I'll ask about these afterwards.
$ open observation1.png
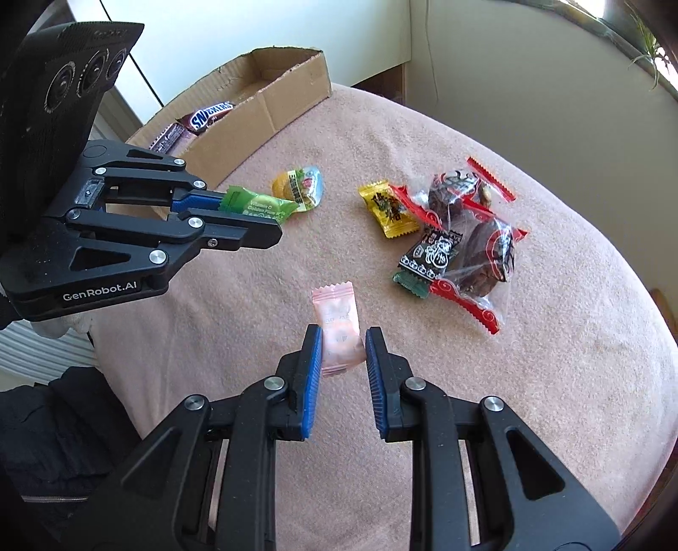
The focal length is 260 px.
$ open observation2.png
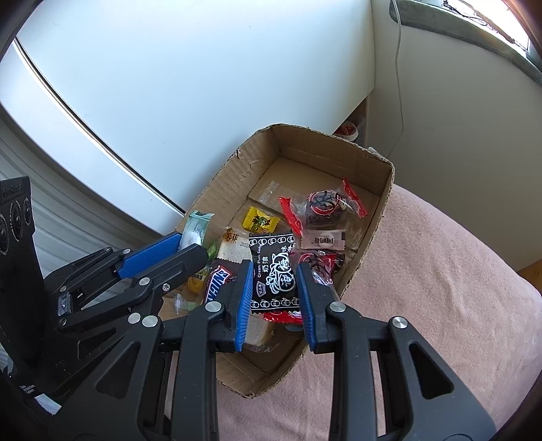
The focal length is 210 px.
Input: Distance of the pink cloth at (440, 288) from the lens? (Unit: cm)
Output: Around 16.8 centimetres
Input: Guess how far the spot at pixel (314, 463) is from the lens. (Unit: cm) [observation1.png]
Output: Around 13.2 centimetres
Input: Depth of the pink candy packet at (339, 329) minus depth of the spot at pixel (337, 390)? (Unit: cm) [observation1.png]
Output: Around -2.7 centimetres
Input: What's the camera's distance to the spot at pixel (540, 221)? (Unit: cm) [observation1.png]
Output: Around 17.8 centimetres
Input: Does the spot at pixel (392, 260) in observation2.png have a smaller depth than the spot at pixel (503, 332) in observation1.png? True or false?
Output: False
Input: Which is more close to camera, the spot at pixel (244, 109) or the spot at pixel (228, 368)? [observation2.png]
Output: The spot at pixel (228, 368)
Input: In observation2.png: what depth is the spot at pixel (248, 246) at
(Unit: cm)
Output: Around 20.1 centimetres
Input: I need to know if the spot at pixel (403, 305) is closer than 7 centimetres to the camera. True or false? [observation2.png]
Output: False
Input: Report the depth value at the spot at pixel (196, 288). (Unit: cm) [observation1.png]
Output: Around 19.4 centimetres
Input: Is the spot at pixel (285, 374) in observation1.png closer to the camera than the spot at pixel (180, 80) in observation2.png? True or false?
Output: True
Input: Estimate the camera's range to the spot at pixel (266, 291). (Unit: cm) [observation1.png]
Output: Around 18.7 centimetres
